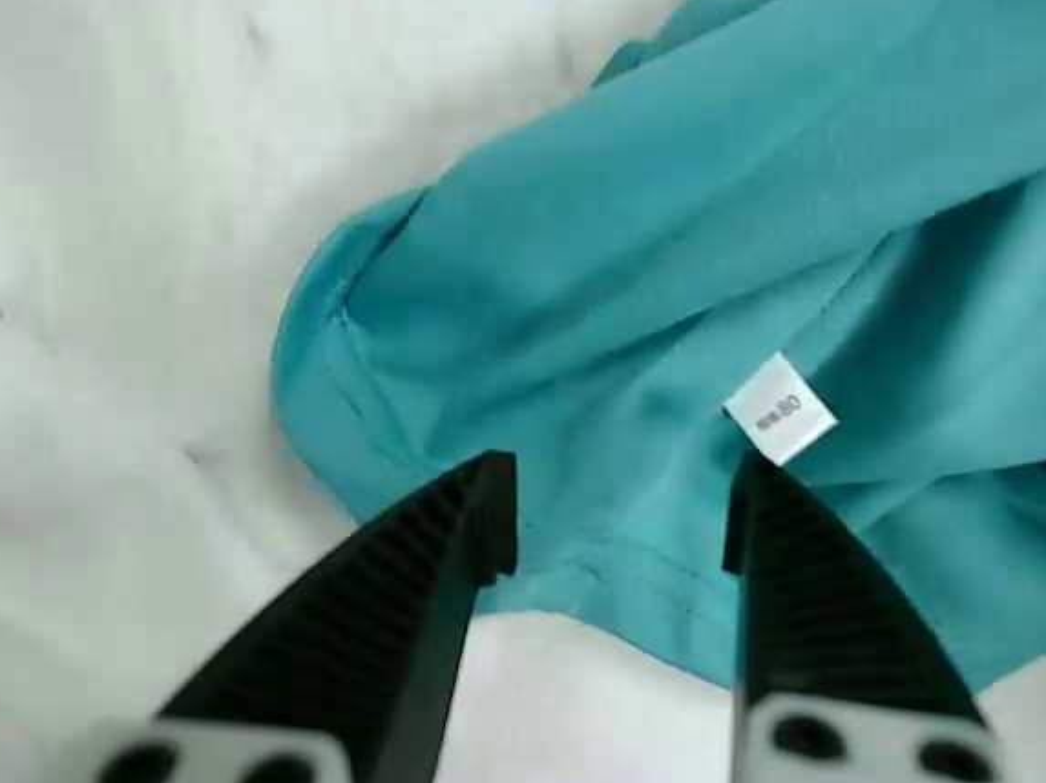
Relative to the camera, the small white label sits at a depth of 17 centimeters.
